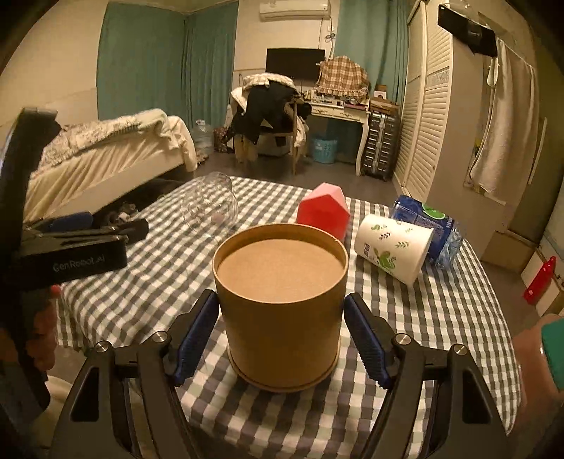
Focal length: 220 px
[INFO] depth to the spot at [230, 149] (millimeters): 2542
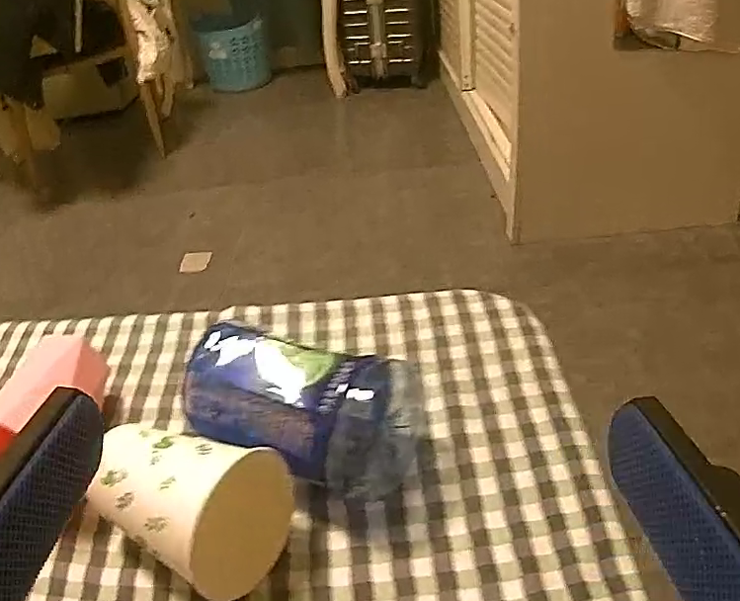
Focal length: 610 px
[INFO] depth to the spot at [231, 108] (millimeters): 2207
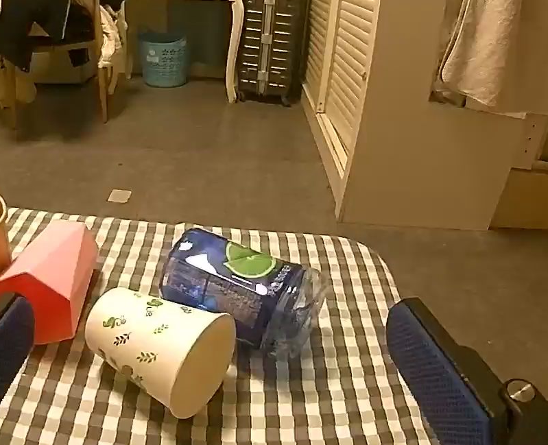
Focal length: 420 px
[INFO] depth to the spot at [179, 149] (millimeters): 1698
